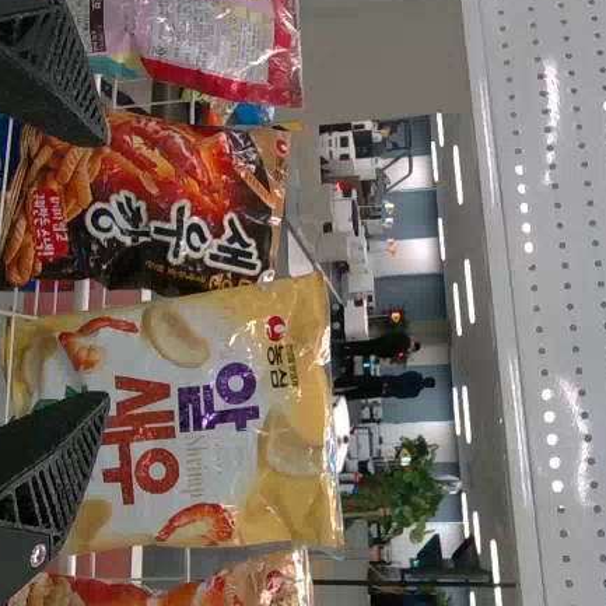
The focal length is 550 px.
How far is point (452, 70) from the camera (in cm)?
217.4
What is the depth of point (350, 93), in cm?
231.8
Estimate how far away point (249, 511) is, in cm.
36.3
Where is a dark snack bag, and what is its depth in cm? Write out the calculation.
Position in the image: (168, 210)
Edge pixels: (16, 197), (281, 211)
Size in pixels = sqrt((281 - 16)^2 + (211 - 197)^2) = 265 px
True size: about 20.1 cm
Depth = focal length * true size / size in pixels = 550 * 20.1 / 265 = 41.7 cm
